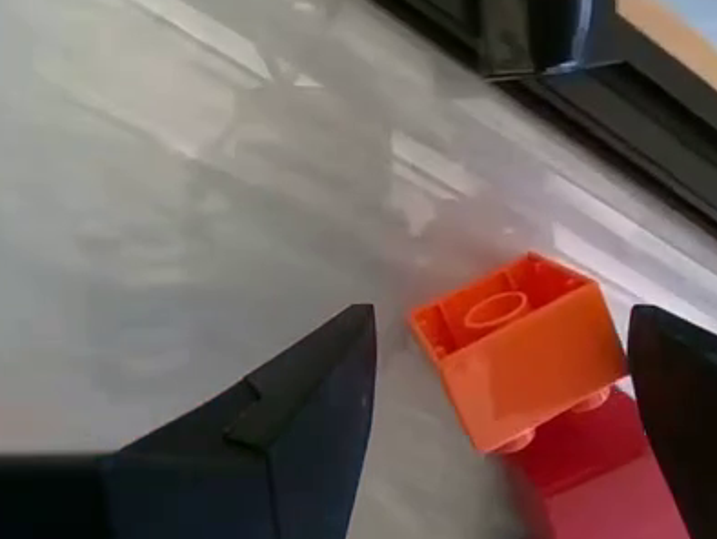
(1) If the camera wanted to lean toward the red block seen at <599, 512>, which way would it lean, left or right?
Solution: right
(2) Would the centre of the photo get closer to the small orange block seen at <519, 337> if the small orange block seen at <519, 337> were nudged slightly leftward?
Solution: yes
